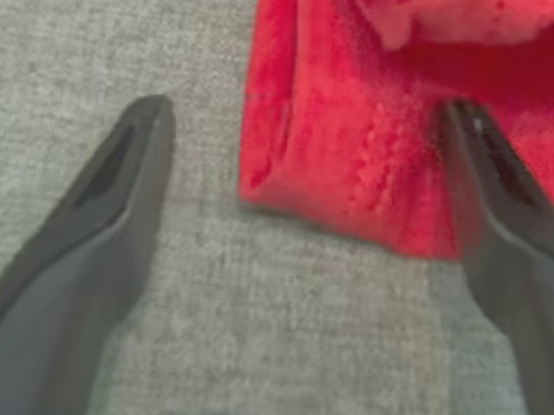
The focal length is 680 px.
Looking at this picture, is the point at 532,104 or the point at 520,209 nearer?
the point at 520,209

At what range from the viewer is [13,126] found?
96 mm

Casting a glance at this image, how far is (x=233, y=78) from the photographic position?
0.341ft

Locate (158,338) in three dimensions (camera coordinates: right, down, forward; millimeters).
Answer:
(-15, 17, 92)

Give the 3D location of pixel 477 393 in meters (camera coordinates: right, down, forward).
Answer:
(0.027, 0.025, 0.097)

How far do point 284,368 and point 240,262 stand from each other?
0.049 feet

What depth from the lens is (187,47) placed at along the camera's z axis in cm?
10.4

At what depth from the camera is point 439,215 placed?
10.3 cm

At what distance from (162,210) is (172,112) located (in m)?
0.015

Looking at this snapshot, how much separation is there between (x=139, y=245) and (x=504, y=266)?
4.4 centimetres

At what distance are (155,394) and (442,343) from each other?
0.128 feet

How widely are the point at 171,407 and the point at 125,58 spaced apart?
0.050m

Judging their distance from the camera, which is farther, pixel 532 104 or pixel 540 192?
pixel 532 104

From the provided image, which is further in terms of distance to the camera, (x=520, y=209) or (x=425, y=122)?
(x=425, y=122)

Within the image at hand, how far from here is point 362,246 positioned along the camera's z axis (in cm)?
10.0

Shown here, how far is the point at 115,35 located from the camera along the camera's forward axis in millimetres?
102

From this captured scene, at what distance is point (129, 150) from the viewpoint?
0.089m

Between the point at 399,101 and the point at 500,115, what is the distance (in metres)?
0.018

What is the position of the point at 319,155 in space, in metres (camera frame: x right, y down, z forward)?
(0.006, -0.008, 0.097)

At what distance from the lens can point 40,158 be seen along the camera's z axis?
0.314ft

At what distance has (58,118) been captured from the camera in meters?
0.098
